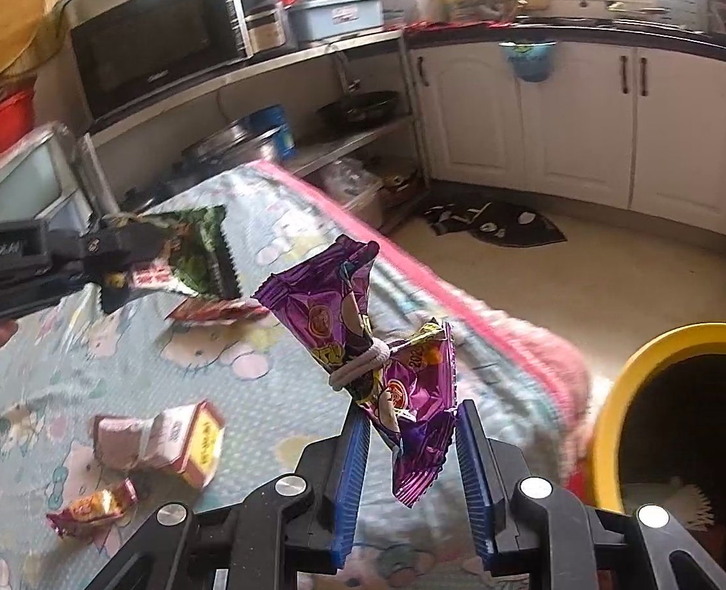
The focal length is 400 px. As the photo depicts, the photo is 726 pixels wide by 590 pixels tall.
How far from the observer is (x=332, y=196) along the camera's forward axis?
129.8cm

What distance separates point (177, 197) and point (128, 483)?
65.2 centimetres

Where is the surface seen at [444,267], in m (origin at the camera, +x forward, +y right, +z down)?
(1.306, 0.273, -0.093)

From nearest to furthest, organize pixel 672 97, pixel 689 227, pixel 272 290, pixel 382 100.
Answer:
pixel 272 290 < pixel 672 97 < pixel 689 227 < pixel 382 100

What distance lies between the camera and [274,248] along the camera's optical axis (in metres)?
0.41

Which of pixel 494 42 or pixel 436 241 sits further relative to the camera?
pixel 436 241

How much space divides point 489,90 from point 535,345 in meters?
1.31

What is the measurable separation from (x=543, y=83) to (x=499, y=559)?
4.591ft

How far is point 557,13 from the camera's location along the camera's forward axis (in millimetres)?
1283

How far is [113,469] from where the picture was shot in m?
0.23

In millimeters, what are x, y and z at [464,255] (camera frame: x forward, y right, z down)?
(1330, 349, -136)

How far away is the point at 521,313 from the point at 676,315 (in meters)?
0.47

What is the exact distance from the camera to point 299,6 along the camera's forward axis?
1.02 metres

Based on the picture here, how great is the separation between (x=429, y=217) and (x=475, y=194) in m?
0.23

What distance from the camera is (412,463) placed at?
108 millimetres

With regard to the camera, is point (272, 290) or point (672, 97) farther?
point (672, 97)

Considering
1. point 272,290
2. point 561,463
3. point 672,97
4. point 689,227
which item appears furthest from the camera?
point 689,227

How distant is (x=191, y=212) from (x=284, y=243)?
0.23m

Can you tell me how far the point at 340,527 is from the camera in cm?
6.9

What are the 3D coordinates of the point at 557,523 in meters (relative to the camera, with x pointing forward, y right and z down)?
(0.060, 0.036, 0.044)

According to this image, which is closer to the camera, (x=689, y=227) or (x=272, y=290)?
(x=272, y=290)

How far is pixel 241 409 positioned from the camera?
0.25 metres

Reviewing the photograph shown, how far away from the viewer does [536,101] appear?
1146mm
